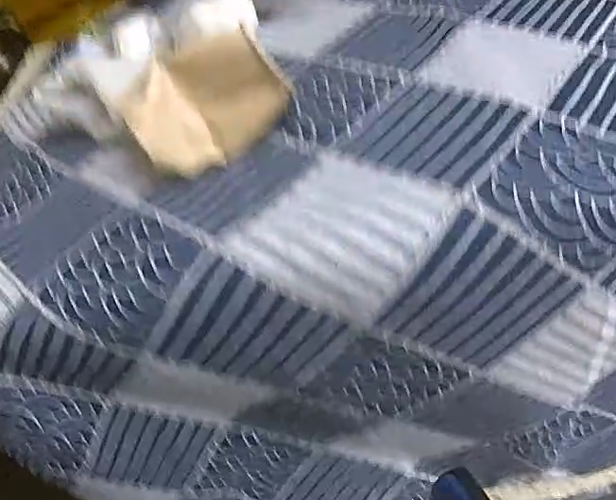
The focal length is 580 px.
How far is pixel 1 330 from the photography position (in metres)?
0.27

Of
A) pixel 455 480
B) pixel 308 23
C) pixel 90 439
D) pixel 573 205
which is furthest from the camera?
pixel 308 23

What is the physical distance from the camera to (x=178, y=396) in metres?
0.31

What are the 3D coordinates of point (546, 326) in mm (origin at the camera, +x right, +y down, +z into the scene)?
(113, 32, 254)

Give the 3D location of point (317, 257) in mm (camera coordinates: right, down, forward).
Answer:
(4, 3, 238)

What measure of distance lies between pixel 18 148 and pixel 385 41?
0.895ft

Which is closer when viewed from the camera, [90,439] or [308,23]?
[90,439]

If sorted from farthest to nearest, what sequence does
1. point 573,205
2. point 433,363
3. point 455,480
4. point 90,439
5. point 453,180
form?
1. point 90,439
2. point 433,363
3. point 453,180
4. point 573,205
5. point 455,480

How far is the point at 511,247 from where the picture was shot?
22.6cm

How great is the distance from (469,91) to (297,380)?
0.562ft

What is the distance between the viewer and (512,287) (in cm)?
23.7

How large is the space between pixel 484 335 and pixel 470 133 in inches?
3.61

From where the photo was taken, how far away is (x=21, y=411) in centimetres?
30.1

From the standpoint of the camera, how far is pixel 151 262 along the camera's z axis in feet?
0.85

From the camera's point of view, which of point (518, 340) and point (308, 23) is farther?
point (308, 23)

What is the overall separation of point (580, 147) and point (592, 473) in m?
0.29

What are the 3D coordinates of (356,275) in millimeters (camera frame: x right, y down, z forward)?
(20, 10, 236)

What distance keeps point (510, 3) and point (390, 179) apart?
0.18 meters

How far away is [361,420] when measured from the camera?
0.33m

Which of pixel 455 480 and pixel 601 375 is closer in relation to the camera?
pixel 455 480

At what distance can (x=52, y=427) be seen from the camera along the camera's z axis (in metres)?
0.32

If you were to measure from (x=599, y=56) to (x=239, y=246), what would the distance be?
0.727ft

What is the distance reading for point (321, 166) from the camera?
0.27m
